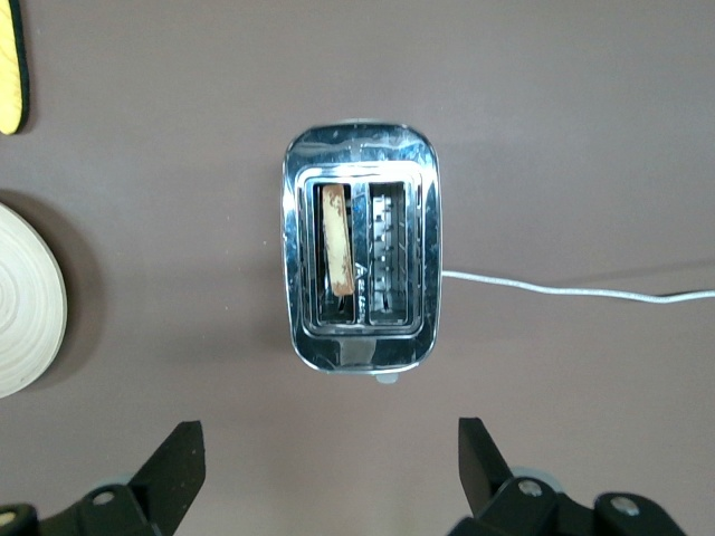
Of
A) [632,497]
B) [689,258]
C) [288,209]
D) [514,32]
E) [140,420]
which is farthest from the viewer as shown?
[140,420]

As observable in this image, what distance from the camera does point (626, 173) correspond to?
0.571 metres

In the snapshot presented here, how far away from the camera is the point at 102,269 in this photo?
24.14 inches

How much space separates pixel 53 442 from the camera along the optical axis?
65.8 centimetres

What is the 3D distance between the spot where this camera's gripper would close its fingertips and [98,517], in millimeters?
83

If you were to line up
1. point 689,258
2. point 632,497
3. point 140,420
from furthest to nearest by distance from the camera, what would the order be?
point 140,420, point 689,258, point 632,497

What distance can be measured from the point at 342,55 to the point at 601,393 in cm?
59.2

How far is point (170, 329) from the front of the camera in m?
0.624

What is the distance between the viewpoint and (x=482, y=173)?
57.6 centimetres

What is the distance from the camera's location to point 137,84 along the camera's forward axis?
0.571 metres

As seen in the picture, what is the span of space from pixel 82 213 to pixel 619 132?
738 mm

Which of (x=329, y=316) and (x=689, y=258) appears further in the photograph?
(x=689, y=258)

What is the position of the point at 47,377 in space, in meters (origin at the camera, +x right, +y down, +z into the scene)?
(-0.469, 0.163, 0.642)

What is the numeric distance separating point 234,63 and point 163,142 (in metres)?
0.142

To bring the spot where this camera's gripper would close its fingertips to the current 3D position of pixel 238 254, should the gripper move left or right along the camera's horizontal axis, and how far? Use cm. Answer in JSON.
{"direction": "left", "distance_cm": 15.9}

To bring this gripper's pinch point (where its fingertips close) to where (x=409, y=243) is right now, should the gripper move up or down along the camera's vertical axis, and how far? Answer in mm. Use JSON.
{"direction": "up", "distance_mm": 85}

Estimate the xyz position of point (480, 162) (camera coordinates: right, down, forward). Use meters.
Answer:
(0.161, -0.143, 0.574)

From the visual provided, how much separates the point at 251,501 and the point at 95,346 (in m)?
0.333

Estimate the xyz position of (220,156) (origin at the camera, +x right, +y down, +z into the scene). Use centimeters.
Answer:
(-18.9, -15.3, 58.3)

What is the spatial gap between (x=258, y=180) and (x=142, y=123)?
174 mm

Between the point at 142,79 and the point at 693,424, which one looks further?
the point at 693,424

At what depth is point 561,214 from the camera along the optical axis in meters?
0.582

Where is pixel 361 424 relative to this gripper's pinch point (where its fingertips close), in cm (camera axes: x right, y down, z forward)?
(1.2, 17.0, 47.4)

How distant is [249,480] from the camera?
658 millimetres

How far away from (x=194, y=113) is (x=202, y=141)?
0.037m

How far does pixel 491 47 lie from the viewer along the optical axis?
551 mm
